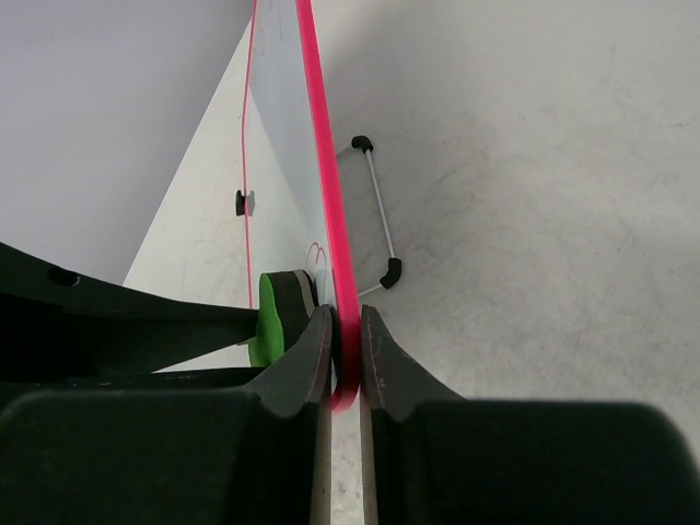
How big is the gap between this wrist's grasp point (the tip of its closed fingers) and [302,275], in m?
0.028

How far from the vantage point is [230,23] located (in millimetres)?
668

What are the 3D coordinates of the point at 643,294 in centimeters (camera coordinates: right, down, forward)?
(16.5, 1.5, 23.8)

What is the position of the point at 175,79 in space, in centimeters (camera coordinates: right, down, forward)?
(-27.0, -29.0, 64.9)

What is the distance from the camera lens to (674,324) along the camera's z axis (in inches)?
8.91

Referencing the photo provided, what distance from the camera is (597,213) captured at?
26.4 cm

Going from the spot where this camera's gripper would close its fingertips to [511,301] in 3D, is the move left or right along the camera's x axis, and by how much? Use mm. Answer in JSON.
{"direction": "right", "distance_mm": 108}

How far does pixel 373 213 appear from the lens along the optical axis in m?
0.378

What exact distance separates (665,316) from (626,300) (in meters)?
0.020

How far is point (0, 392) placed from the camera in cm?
10.7

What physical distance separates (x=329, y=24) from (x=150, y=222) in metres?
0.429

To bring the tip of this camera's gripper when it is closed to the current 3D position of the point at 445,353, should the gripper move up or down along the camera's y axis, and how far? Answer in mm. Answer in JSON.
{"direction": "down", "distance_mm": 43}

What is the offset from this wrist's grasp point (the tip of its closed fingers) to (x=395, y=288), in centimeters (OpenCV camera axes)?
(3.7, -0.2, 19.3)

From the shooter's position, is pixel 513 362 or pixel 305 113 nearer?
pixel 305 113

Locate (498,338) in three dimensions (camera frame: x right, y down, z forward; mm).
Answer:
(97, 46, 281)

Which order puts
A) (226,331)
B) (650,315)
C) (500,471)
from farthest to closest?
1. (650,315)
2. (226,331)
3. (500,471)

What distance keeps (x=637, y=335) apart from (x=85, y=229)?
2.330ft

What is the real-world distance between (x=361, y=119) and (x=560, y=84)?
7.25 inches

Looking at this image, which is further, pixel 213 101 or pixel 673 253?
pixel 213 101

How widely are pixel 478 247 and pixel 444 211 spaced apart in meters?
0.043

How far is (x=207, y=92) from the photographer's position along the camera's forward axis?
0.686m

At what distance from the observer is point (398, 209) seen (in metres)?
0.362

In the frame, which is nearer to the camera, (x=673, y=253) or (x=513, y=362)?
(x=673, y=253)

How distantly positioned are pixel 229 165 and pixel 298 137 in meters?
0.390

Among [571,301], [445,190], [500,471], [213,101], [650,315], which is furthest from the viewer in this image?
[213,101]

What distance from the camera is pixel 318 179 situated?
157 mm

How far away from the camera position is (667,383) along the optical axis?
8.71 inches
